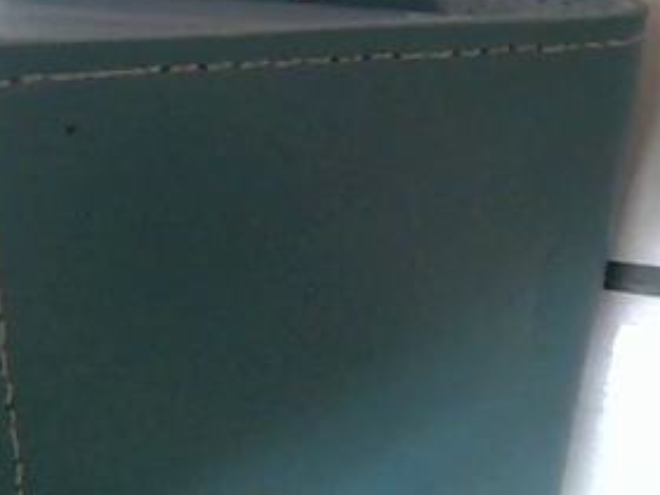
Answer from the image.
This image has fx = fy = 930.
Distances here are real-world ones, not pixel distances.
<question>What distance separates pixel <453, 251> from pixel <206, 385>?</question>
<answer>1 inch</answer>
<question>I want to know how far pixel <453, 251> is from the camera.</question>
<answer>4 inches</answer>
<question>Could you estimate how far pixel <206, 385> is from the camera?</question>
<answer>3 inches</answer>
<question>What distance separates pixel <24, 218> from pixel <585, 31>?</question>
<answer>2 inches</answer>
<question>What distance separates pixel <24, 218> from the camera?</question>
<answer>3 inches</answer>
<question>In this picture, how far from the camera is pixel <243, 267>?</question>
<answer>3 inches</answer>
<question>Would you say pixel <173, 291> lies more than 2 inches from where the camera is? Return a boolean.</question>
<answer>True</answer>
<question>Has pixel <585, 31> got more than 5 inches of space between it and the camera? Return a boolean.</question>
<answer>False</answer>
